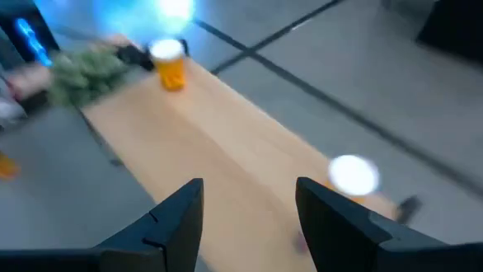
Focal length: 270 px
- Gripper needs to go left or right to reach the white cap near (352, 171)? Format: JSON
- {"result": "right"}
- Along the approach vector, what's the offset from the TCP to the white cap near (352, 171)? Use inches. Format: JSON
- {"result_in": 5}
